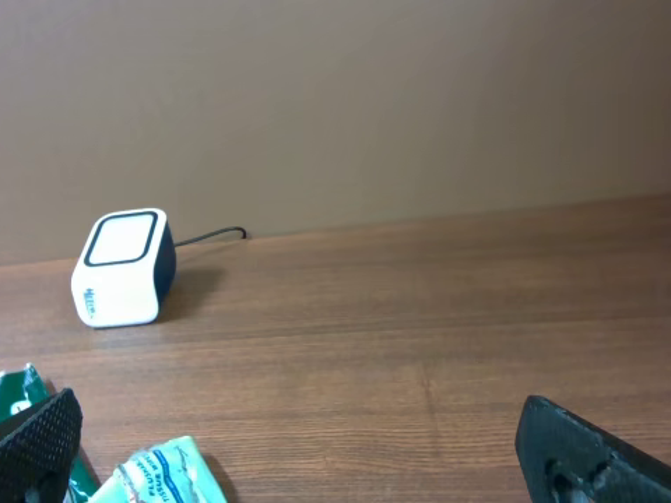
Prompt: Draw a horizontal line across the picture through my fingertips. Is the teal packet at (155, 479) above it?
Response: No.

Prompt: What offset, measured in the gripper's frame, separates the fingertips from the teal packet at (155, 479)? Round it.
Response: 8 cm left, 15 cm down, 10 cm forward.

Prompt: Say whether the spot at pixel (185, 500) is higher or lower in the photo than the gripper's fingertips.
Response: Lower.

